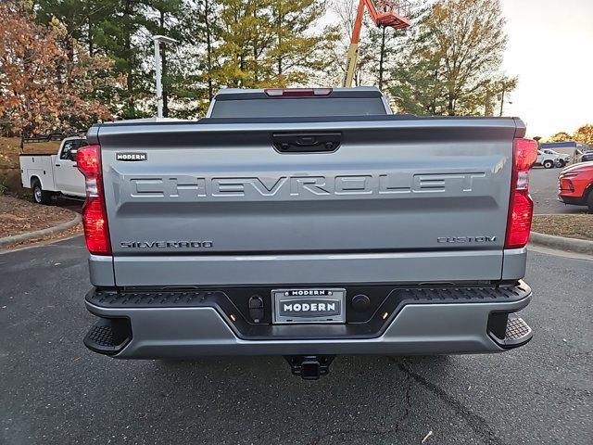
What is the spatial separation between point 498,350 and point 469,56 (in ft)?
105

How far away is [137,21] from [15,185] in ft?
36.6

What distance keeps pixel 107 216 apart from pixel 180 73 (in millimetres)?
22531

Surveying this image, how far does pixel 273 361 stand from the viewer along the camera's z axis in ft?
9.56

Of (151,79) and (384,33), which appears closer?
(151,79)

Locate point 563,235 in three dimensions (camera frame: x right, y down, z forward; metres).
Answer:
(4.80, 0.24, 6.61)

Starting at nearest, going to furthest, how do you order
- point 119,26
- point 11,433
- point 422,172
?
1. point 422,172
2. point 11,433
3. point 119,26

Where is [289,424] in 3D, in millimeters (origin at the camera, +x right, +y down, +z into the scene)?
(-42, 1225, 2240)

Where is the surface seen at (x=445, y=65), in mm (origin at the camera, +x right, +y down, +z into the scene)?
(11750, -12409, 29109)

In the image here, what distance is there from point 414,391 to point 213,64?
22.3 metres

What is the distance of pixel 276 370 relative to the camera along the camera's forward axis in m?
2.79

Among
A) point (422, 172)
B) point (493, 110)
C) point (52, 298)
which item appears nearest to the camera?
point (422, 172)

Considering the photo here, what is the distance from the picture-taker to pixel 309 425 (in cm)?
223

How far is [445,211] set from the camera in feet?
6.10

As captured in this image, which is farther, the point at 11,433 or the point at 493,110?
the point at 493,110

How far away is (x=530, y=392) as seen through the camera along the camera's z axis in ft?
8.32

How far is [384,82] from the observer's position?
27219 mm

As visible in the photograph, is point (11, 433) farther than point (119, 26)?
No

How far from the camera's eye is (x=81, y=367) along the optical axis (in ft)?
9.53

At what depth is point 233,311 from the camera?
1.97m

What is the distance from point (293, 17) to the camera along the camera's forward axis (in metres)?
21.6

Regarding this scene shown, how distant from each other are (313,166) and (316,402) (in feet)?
5.18

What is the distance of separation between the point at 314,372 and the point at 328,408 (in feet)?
1.89
